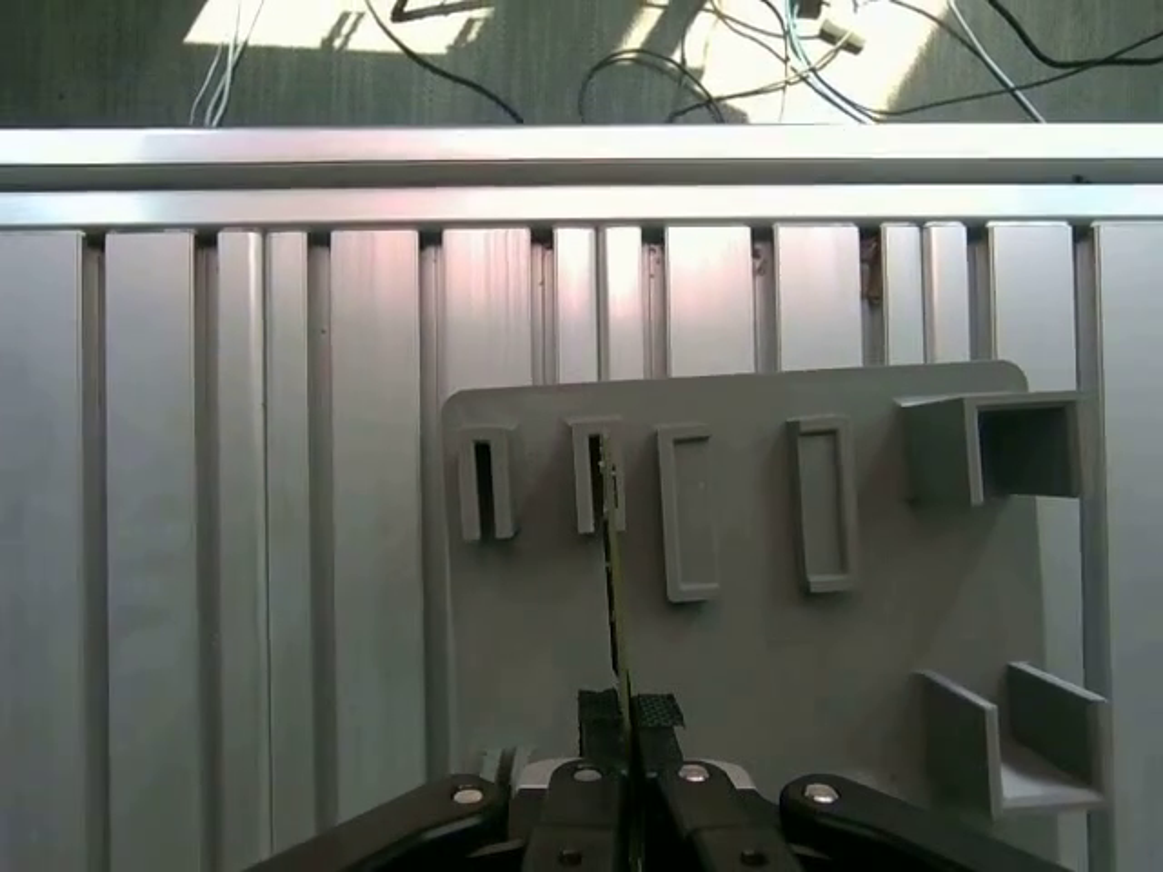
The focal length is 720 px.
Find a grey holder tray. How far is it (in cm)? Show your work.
Pixel: (829, 544)
Endpoints: (447, 618), (1040, 585)
Apparent span = √((1040 - 447)² + (618 - 585)²) = 594 px
True span ≈ 20.8 cm
Depth = focal length × true span / apparent span = 720 × 20.8 / 594 = 25.2 cm
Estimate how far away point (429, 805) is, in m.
0.101
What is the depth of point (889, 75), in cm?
111.6
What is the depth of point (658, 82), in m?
1.102
